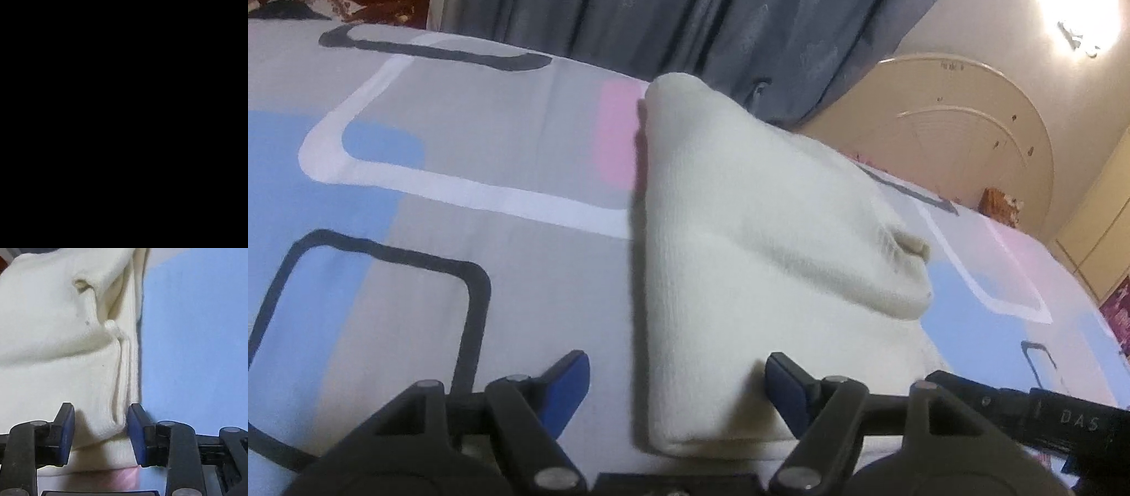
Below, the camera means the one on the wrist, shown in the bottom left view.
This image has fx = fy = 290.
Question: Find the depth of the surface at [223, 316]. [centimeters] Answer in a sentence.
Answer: In camera coordinates, the surface at [223, 316] has a depth of 17.0 cm.

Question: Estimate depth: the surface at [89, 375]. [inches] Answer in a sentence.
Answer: Looking through the camera, the surface at [89, 375] is about 6.3 in away.

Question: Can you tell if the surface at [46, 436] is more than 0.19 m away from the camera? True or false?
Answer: False

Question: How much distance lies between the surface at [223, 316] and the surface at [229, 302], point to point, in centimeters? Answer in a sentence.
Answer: The straight-line distance between the surface at [223, 316] and the surface at [229, 302] is 1.3 cm.

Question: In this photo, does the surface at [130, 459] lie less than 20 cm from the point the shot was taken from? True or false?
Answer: True

